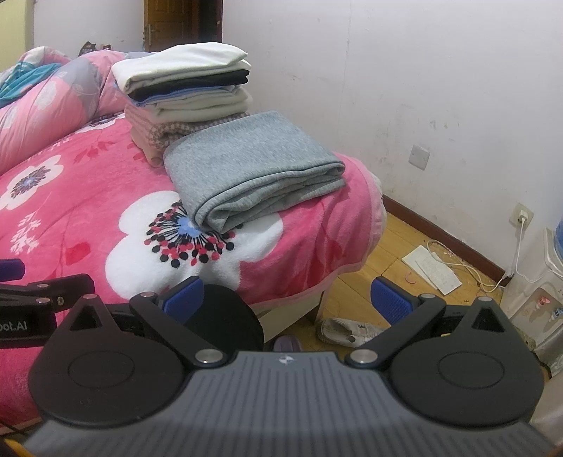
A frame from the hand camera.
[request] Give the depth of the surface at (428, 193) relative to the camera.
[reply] 104.8 cm
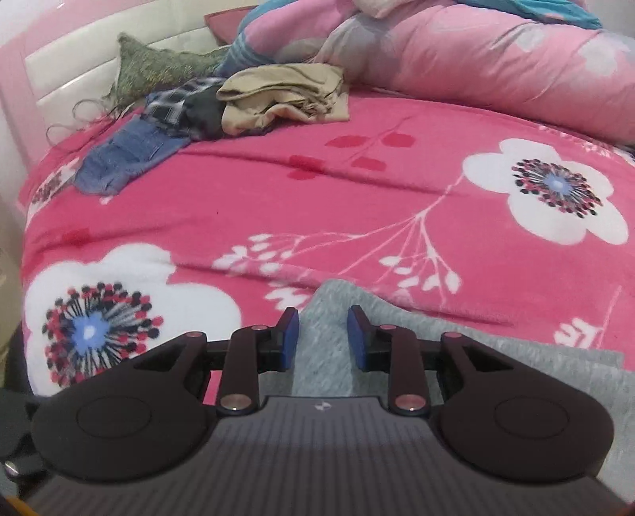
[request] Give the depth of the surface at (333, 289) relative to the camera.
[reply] 15.7 cm
